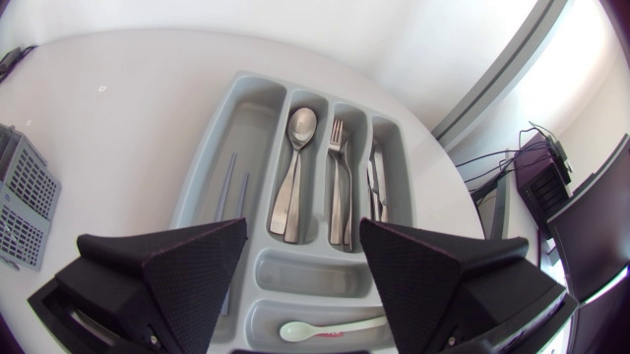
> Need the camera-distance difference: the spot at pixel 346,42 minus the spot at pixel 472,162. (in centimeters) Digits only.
-25.4
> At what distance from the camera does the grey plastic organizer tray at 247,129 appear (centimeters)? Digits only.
32.7
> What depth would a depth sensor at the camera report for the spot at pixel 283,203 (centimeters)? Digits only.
27.8
